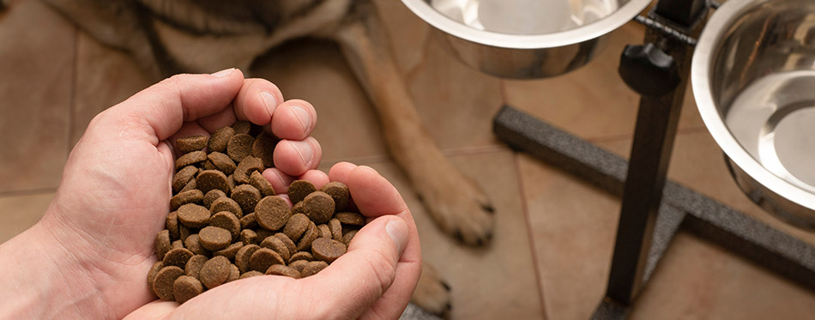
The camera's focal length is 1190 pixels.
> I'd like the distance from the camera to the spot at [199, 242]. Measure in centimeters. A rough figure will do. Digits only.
86
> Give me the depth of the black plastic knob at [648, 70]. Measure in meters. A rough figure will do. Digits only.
0.88
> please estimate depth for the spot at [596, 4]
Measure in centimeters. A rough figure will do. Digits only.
98
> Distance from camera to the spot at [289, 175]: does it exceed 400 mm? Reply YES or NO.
YES
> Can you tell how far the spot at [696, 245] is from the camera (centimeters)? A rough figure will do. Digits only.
127
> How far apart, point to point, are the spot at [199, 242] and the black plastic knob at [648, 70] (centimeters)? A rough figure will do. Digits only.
35
